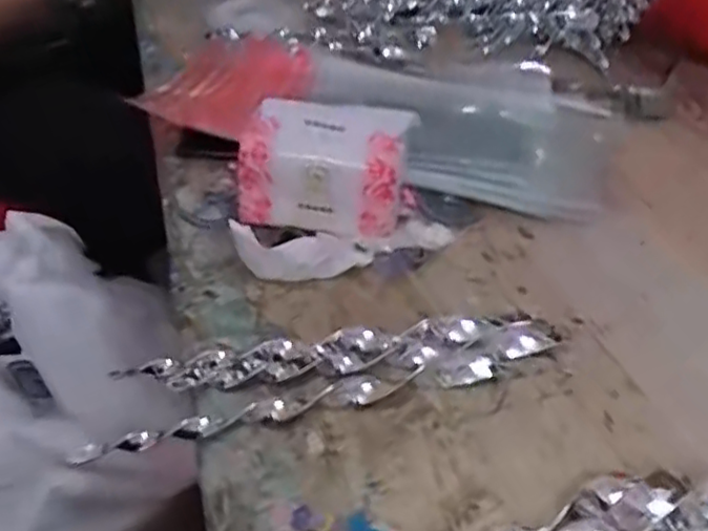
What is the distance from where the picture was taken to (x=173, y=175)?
2.314ft

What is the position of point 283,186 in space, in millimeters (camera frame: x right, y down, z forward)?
(-62, -69, 601)

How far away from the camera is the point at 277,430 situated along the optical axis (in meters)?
0.45

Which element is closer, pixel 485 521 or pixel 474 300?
pixel 485 521

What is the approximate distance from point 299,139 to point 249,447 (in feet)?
0.87

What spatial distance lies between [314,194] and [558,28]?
67.5cm

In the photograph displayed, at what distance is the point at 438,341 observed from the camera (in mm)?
492

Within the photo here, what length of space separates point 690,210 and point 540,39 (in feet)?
1.62

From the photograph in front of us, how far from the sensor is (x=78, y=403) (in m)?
0.90

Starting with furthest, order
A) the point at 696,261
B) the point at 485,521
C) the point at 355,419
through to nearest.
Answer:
the point at 696,261, the point at 355,419, the point at 485,521

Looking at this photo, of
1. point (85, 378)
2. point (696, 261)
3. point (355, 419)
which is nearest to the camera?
point (355, 419)

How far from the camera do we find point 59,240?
801mm

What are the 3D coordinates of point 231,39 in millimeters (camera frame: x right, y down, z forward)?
(-200, -370, 1131)

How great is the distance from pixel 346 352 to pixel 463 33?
2.809 ft

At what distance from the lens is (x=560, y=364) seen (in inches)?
20.52

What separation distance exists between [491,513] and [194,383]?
208 mm

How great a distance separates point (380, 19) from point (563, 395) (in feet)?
2.79

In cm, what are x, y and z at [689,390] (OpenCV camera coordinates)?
(24.0, 9.0, 49.5)

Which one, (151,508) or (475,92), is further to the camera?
(475,92)

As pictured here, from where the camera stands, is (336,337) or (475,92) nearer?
(336,337)

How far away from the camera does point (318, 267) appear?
0.58 metres

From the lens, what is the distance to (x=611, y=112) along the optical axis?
86.5 cm

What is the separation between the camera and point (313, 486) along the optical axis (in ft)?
1.38
